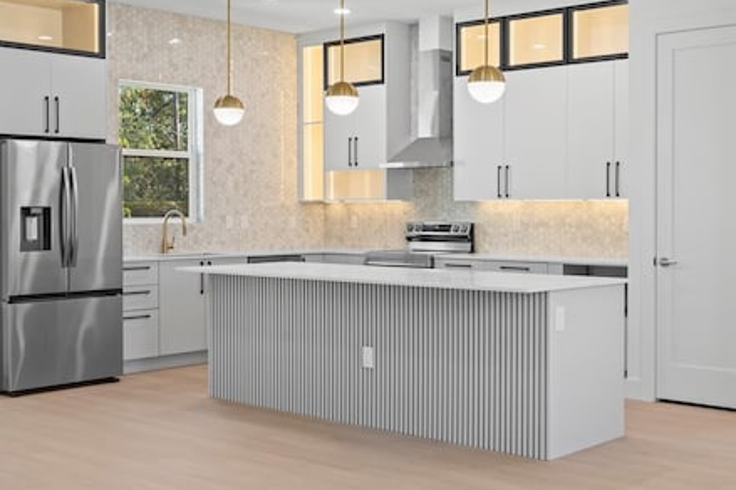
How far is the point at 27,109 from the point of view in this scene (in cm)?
698

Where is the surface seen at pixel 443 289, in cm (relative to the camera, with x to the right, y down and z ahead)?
(39, 23, 533)

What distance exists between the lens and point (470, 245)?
8408 millimetres

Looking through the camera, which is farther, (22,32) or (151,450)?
(22,32)

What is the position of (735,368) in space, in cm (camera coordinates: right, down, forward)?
(221, 74, 610)

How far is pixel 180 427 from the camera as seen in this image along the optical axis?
5797mm

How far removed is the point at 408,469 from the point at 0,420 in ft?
8.60

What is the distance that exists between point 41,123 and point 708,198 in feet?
14.5

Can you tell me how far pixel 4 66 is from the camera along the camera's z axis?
6851 millimetres

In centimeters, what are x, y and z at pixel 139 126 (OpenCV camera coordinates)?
(-184, -96, 834)

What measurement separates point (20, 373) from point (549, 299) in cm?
376

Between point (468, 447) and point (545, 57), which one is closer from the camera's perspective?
point (468, 447)

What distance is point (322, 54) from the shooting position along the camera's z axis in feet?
30.2

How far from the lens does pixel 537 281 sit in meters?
5.21

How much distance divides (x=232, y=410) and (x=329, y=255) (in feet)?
9.90

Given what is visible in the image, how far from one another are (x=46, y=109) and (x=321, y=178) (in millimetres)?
2885

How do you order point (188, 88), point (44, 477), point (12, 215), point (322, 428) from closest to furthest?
point (44, 477) → point (322, 428) → point (12, 215) → point (188, 88)

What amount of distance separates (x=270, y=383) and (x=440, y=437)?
1.35 metres

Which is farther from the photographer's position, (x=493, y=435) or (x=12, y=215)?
(x=12, y=215)

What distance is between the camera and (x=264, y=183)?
361 inches

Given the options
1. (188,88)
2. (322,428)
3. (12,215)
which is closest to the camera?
(322,428)

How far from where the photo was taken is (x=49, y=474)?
4759mm

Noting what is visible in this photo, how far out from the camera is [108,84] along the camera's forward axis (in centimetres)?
782
